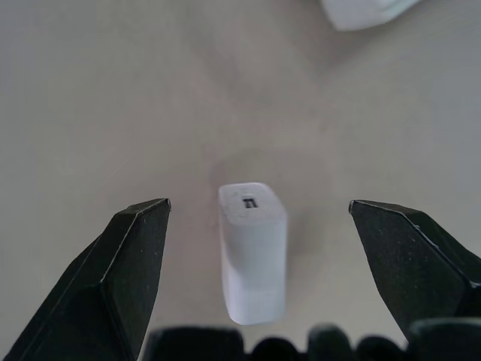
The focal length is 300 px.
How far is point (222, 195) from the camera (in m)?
0.12
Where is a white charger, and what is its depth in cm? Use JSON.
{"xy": [254, 260], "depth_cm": 10.6}
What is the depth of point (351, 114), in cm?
13.2
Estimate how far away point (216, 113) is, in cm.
12.2
